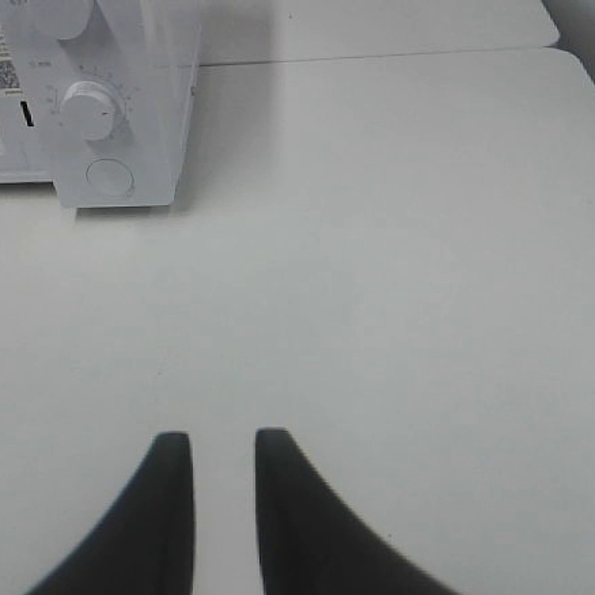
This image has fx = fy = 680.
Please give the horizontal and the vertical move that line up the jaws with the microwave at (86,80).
0.076 m to the left and 0.047 m up.
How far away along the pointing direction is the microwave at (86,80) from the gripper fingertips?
0.379 m.
